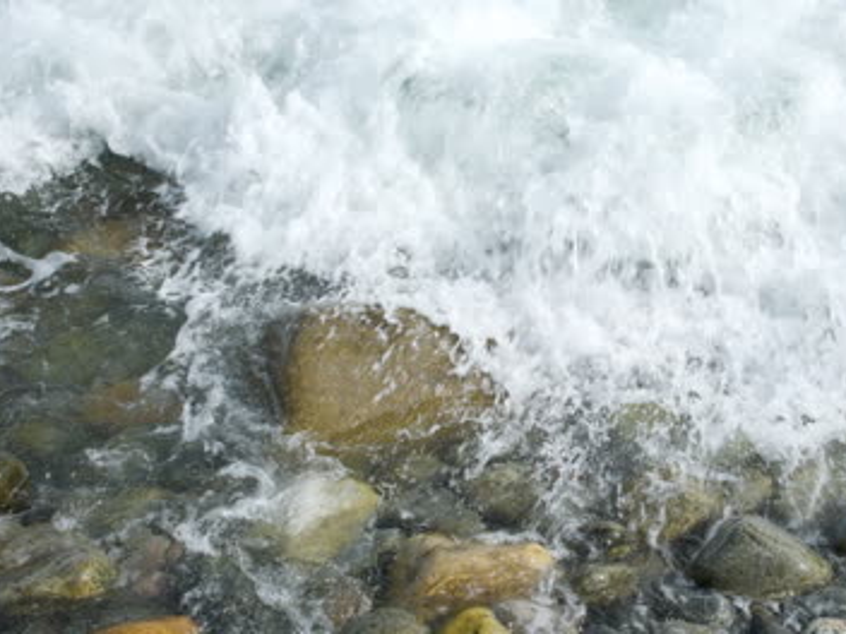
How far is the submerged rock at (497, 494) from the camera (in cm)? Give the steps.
Endpoints: (464, 493), (539, 493)
True size ≈ 31.5 cm
Size in the image = 539 - 464 = 75 px
Focal length ≈ 1040 px
Distance = focal length × true size / size in the image = 1040 × 31.5 / 75 = 436.8 cm
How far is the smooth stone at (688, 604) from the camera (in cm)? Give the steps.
Endpoints: (651, 600), (736, 611)
True size ≈ 32.5 cm
Size in the image = √((736 - 651)² + (611 - 600)²) = 86 px
Distance = focal length × true size / size in the image = 1040 × 32.5 / 86 = 393.0 cm
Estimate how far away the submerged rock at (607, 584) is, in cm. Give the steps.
Endpoints: (573, 584), (640, 582)
True size ≈ 25.7 cm
Size in the image = √((640 - 573)² + (584 - 582)²) = 67 px
Distance = focal length × true size / size in the image = 1040 × 25.7 / 67 = 398.9 cm
